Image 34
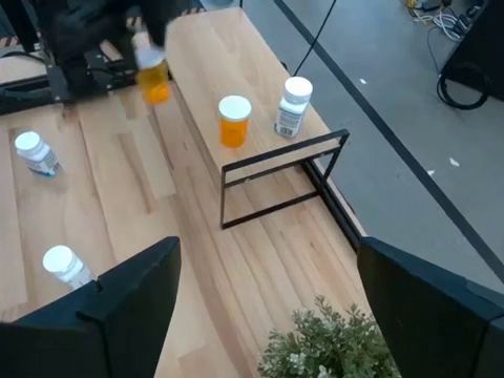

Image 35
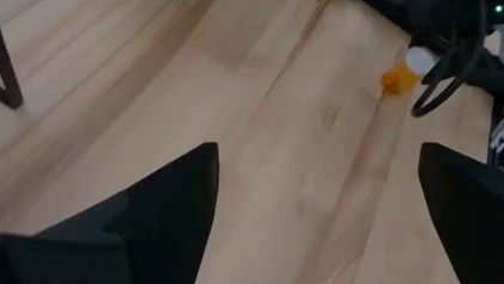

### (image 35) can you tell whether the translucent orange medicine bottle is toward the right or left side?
right

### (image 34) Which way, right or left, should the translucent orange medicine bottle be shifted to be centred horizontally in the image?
right

